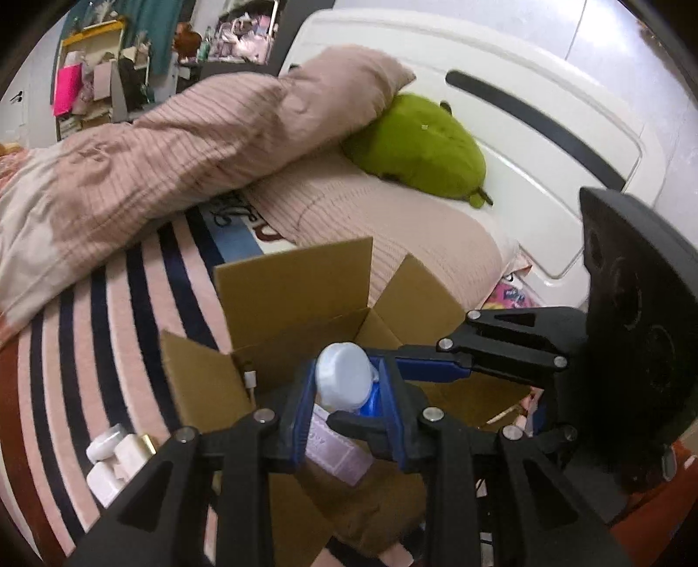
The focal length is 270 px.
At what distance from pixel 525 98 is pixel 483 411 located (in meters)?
0.684

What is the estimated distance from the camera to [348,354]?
0.374 ft

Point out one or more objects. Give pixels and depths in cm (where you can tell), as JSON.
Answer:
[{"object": "white bottle", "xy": [345, 378], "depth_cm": 10.4}, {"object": "open cardboard box", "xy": [297, 279], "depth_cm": 19.5}, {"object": "striped bed", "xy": [87, 314]}]

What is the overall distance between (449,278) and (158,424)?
407 millimetres

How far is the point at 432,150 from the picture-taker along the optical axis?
0.460m

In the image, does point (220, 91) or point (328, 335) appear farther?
point (220, 91)

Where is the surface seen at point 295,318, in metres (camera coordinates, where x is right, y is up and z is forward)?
(-0.042, -0.018, 0.212)

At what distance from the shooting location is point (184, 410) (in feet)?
0.331

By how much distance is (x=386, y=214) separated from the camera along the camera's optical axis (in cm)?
43.5

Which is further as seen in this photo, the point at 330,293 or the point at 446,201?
the point at 446,201

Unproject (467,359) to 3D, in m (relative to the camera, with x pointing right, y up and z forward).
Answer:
(0.058, -0.031, 0.118)

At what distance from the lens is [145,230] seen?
1.173ft

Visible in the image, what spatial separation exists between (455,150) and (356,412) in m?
0.537

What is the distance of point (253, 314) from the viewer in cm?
18.5

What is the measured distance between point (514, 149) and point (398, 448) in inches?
26.59

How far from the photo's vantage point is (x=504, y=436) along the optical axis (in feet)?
0.205

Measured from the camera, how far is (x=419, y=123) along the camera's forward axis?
456 mm

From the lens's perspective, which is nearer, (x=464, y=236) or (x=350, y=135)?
(x=464, y=236)
